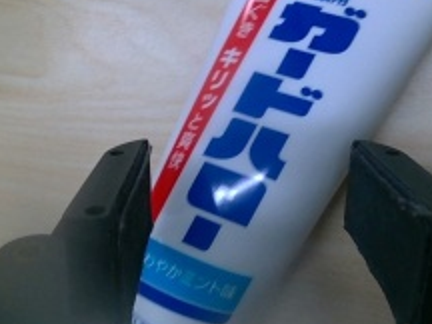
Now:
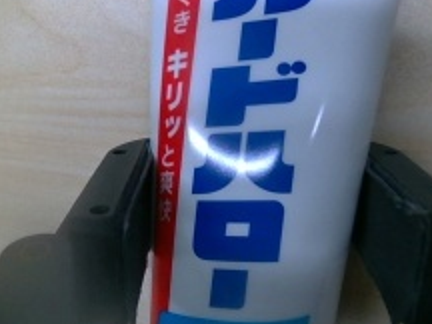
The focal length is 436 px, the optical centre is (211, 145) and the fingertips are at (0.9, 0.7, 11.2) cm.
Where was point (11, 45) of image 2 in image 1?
[63, 69]
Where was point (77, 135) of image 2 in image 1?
[106, 137]
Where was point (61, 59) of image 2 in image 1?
[100, 79]
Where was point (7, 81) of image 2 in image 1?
[56, 96]
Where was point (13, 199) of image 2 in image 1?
[50, 192]
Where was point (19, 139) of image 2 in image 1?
[60, 142]
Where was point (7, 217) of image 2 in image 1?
[43, 208]
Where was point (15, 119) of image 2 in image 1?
[59, 126]
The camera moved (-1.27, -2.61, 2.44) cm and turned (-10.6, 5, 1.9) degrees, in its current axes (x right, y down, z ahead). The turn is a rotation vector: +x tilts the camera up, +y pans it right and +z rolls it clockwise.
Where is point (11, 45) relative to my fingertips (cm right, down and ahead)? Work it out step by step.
In image 1: (63, 69)
Lens distortion: small
Corrected for the turn = (63, 69) rotated by (10.6, -5, -1.9) degrees = (6, -16)
Parallax in y = -16 - 45 = -61 px
Pixels from centre = -16 - 145 = -161 px
Depth = (focal length · move down - pixels from centre · move ahead) / parallax = (436 · (-2.61) - (-161) · 2.44) / (-61) = (-1137.96 - (-392.84)) / (-61) = -745.12 / (-61) = 12.2 cm
Right of the camera = (x - centre x) · depth / focal length = (11 - 211) · 12.2 / 436 = -5.6 cm
Down from the camera = (y - centre y) · depth / focal length = (45 - 145) · 12.2 / 436 = -2.8 cm
From the fingertips = (right, down, depth) - fingertips = (-5.6, -2.8, 12.2) - (0.9, 0.7, 11.2) = (-6.5, -3.5, 1.0) cm
Between the fingers? no
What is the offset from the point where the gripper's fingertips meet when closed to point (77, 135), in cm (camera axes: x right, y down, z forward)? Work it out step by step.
In image 1: (106, 137)
Lens distortion: small
Corrected for the turn = (106, 137) rotated by (10.6, -5, -1.9) degrees = (60, 58)
Parallax in y = 58 - 135 = -77 px
Pixels from centre = 58 - 145 = -87 px
Depth = (focal length · move down - pixels from centre · move ahead) / parallax = (436 · (-2.61) - (-87) · 2.44) / (-77) = (-1137.96 - (-212.28)) / (-77) = -925.68 / (-77) = 12.0 cm
Right of the camera = (x - centre x) · depth / focal length = (77 - 211) · 12.0 / 436 = -3.7 cm
Down from the camera = (y - centre y) · depth / focal length = (135 - 145) · 12.0 / 436 = -0.3 cm
From the fingertips = (right, down, depth) - fingertips = (-3.7, -0.3, 12.0) - (0.9, 0.7, 11.2) = (-4.6, -1.0, 0.8) cm
Between the fingers? maybe
